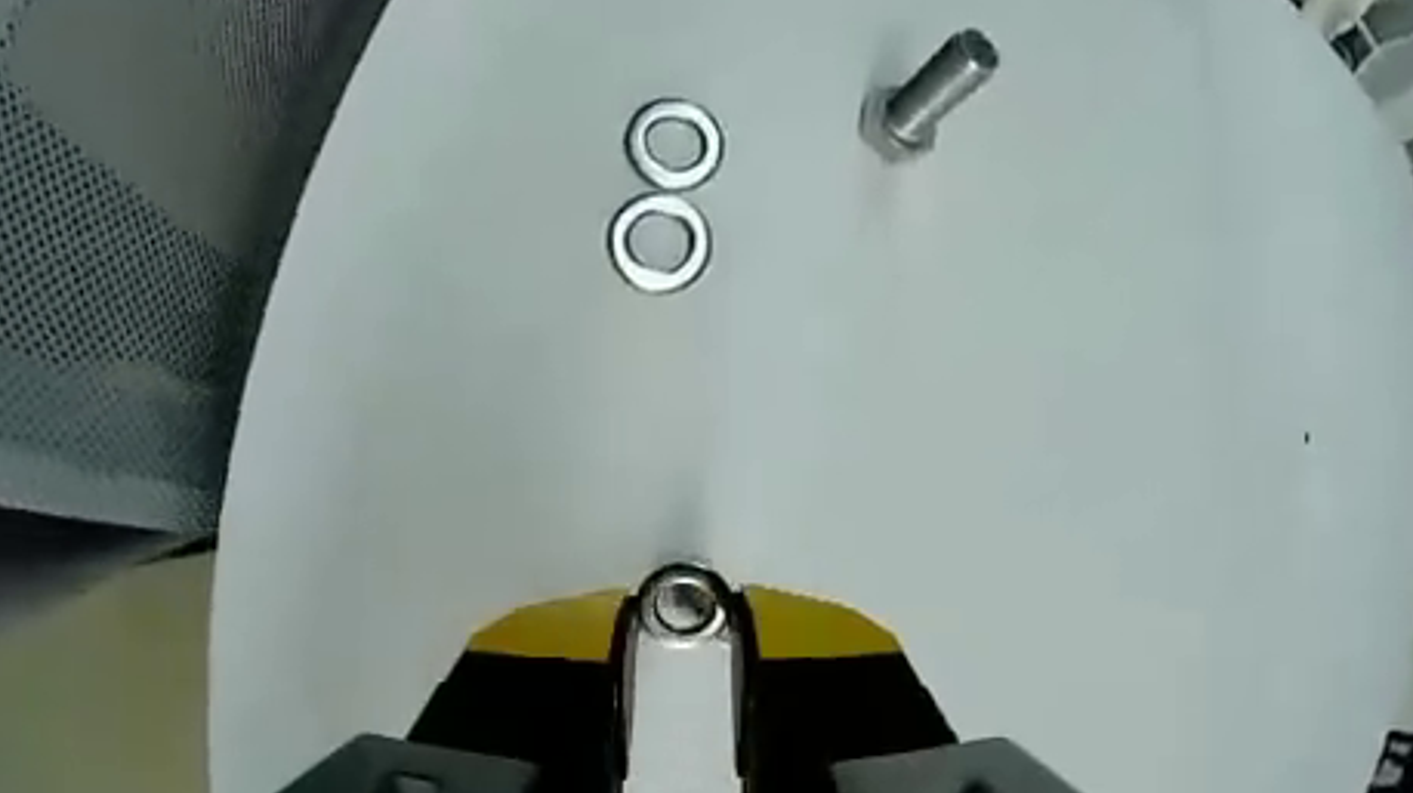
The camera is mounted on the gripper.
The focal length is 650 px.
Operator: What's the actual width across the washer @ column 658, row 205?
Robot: Approximately 3.5 centimetres.
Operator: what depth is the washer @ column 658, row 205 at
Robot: Approximately 23.0 centimetres.
